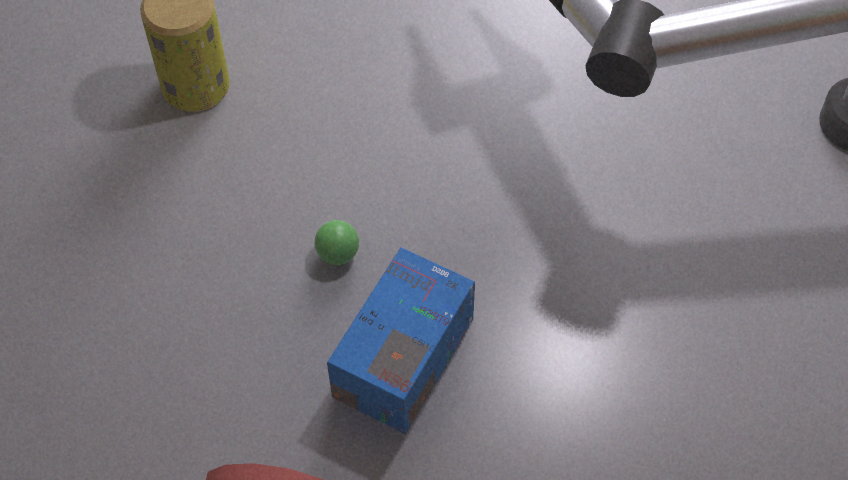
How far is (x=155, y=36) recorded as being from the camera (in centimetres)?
126.6

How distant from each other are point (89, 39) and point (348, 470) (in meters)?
0.528

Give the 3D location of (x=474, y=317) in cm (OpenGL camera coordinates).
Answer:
(4.4, -6.8, -124.3)

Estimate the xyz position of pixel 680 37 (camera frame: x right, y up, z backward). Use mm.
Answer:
(199, 157, -1098)

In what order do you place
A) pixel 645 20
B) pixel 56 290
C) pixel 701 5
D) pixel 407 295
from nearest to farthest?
pixel 645 20
pixel 407 295
pixel 56 290
pixel 701 5

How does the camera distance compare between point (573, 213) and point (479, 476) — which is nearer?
point (479, 476)

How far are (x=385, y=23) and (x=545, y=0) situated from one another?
0.535ft

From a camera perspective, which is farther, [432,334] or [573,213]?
[573,213]

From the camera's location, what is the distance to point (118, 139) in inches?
52.87

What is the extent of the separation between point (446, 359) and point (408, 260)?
0.302 feet

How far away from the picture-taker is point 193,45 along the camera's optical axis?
4.178 feet

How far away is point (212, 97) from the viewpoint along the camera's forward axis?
53.00 inches

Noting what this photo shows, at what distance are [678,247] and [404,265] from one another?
26.1cm

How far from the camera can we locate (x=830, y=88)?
133.0cm

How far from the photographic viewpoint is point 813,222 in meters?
1.290

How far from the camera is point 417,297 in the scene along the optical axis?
117.5cm

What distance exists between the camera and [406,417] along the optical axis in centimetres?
116.2

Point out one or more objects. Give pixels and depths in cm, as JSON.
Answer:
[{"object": "box", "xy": [401, 340], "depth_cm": 115.4}, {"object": "can", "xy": [186, 52], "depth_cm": 127.8}]
